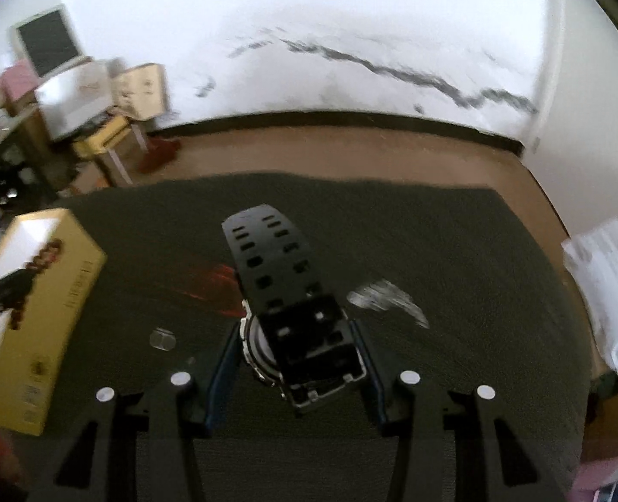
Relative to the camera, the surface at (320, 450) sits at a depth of 176 millimetres.
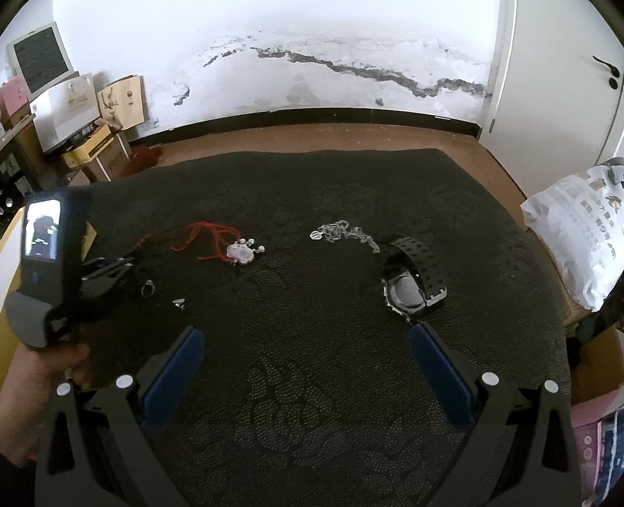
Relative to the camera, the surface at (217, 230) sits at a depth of 302 millimetres.
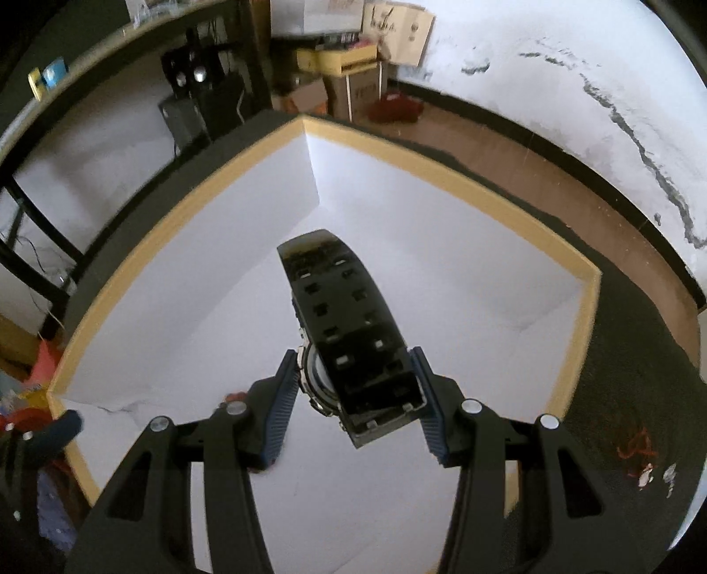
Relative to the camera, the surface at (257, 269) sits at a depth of 248 millimetres.
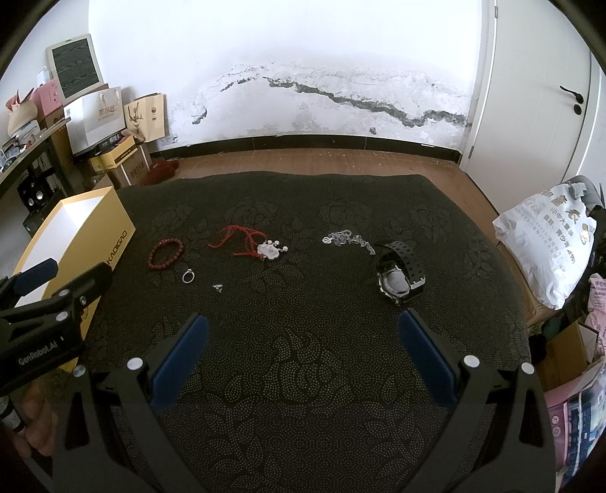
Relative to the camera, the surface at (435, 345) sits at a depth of 74 millimetres.
